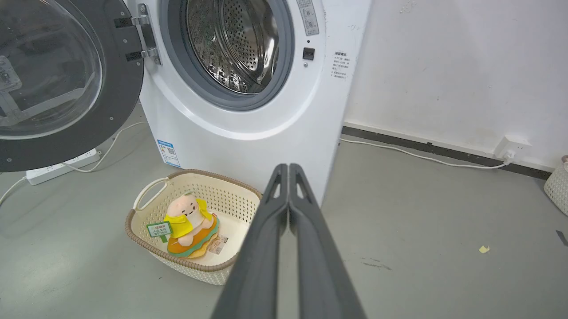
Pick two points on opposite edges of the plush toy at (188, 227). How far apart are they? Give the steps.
True size ≈ 13.6 cm
Edges: (166, 214), (210, 241)
Size in the image = √((210 - 166)² + (241 - 214)²) = 52 px
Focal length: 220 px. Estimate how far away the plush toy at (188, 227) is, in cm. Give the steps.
Depth = focal length × true size / size in the image = 220 × 13.6 / 52 = 57.5 cm
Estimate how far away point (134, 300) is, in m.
0.49
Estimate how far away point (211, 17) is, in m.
0.63
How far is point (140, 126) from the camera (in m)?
1.08
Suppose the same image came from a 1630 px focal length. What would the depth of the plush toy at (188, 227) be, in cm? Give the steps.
Depth = focal length × true size / size in the image = 1630 × 13.6 / 52 = 426.3 cm
